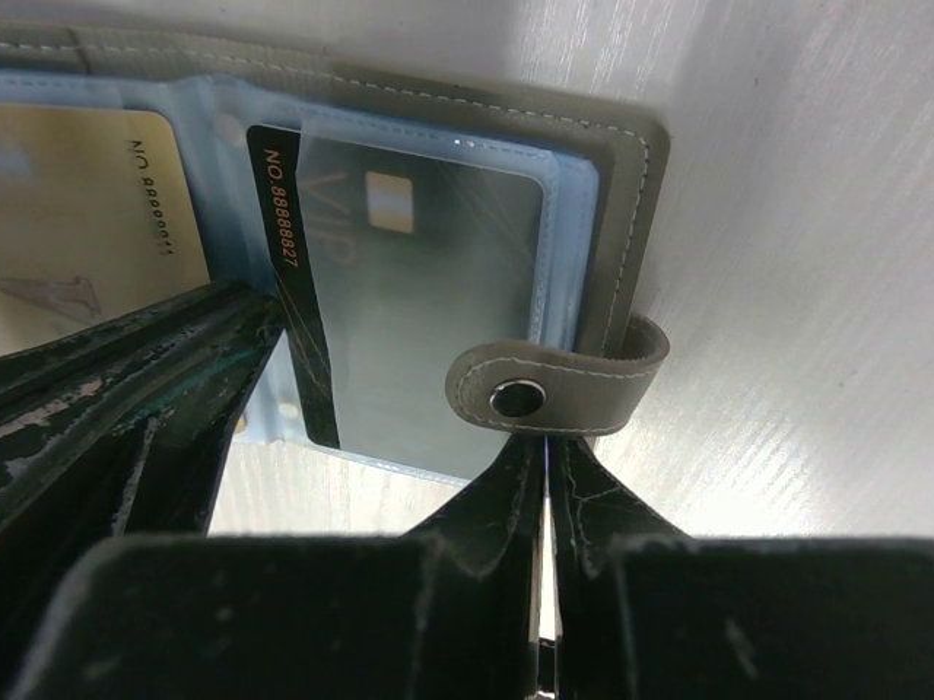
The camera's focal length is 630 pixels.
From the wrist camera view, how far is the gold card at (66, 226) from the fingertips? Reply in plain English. That's about 10.2 cm.
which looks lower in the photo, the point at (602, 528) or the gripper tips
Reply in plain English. The point at (602, 528) is lower in the photo.
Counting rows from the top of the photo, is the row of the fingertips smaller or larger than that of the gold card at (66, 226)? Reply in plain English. The row number is larger for the fingertips.
